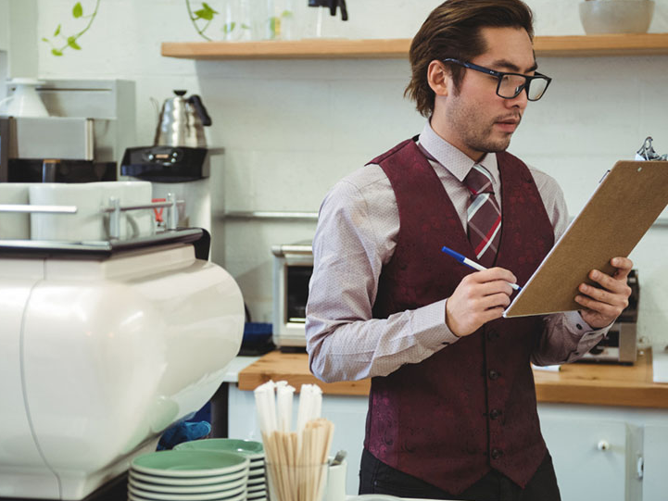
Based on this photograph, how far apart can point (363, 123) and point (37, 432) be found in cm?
226

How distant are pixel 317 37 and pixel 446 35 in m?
1.31

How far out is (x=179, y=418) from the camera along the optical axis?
1311 millimetres

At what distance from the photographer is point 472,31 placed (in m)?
1.77

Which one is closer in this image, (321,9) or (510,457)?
(510,457)

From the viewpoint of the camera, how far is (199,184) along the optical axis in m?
3.07

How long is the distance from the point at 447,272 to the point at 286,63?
1659 millimetres

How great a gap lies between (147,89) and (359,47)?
0.80 meters

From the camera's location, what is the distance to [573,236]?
4.76ft

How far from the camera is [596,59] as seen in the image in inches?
120

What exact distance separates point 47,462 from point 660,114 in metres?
2.43

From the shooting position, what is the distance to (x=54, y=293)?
3.47 ft

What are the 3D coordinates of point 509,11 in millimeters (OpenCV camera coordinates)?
(314, -429, 1774)

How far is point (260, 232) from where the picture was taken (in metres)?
3.30

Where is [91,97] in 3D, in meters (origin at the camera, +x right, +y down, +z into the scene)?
(-0.77, -0.48, 3.10)

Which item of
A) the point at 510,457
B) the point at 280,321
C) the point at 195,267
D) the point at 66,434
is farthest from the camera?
the point at 280,321

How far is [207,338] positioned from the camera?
1.27 m

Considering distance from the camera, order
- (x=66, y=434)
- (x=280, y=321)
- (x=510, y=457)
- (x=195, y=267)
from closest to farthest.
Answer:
(x=66, y=434) < (x=195, y=267) < (x=510, y=457) < (x=280, y=321)

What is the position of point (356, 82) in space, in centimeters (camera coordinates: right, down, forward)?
(7, -54, 319)

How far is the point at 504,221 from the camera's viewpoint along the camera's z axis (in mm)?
1797

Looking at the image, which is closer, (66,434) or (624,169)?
(66,434)

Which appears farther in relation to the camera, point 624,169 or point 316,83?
point 316,83

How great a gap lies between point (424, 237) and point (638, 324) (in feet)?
5.17
